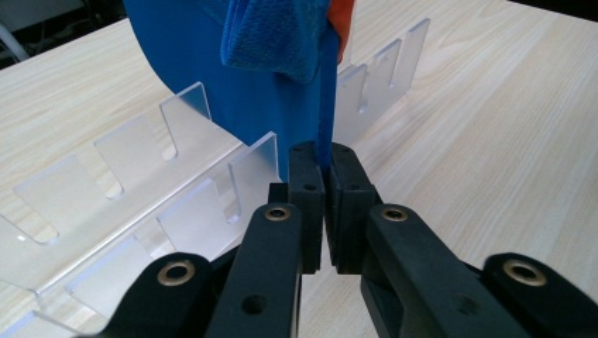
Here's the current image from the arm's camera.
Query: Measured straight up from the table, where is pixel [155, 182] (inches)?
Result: It's 0.7 in up.
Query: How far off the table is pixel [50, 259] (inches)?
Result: Its height is 0.6 in.
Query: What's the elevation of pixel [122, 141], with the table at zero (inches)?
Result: Its height is 2.3 in.
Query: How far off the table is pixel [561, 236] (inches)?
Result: Its height is 0.0 in.
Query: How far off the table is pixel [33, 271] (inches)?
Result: It's 0.6 in up.
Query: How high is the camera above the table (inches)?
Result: It's 7.0 in up.
